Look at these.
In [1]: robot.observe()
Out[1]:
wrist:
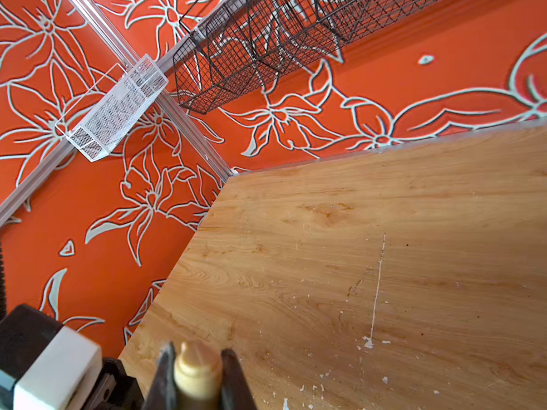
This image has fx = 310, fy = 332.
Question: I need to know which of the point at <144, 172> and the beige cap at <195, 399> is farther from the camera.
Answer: the point at <144, 172>

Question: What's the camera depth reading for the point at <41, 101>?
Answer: 63.1 cm

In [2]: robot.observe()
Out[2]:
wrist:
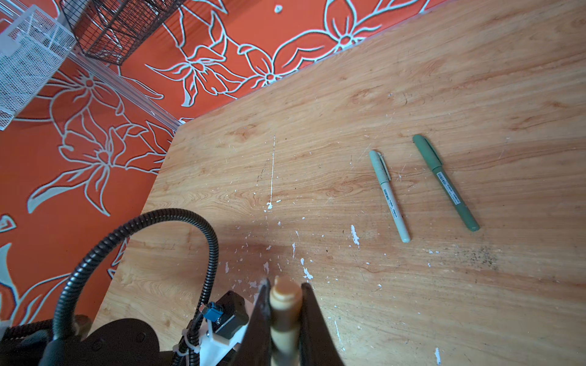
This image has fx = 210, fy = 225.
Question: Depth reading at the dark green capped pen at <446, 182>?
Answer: 25.8 cm

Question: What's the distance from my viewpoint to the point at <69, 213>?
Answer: 59.8 cm

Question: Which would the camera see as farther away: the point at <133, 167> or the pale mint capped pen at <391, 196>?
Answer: the point at <133, 167>

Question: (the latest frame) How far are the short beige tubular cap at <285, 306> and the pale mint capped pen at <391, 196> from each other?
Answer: 25.8 cm

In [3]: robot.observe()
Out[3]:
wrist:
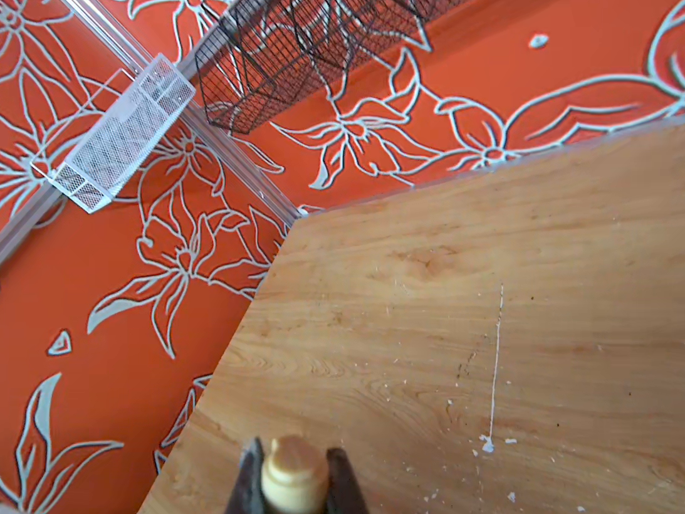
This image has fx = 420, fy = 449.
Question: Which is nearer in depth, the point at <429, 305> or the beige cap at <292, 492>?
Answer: the beige cap at <292, 492>

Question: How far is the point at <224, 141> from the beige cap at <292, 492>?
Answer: 90.6 cm

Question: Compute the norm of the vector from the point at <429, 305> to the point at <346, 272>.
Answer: 20.1 cm

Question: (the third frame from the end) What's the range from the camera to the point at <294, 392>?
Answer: 45.9 cm

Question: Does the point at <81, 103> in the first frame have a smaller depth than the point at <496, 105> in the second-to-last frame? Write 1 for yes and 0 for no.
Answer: 0

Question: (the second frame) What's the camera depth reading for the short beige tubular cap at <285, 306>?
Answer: 7.4 cm

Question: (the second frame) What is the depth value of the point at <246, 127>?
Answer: 58.2 cm

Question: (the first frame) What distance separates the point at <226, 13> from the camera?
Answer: 57.2 cm

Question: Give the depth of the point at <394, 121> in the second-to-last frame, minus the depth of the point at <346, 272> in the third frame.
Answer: -39.0 cm

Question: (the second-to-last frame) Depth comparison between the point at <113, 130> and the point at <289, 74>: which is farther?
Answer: the point at <113, 130>

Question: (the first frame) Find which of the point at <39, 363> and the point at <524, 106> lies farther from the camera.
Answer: the point at <524, 106>

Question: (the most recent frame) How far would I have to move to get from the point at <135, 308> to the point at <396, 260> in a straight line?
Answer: 49.2 cm

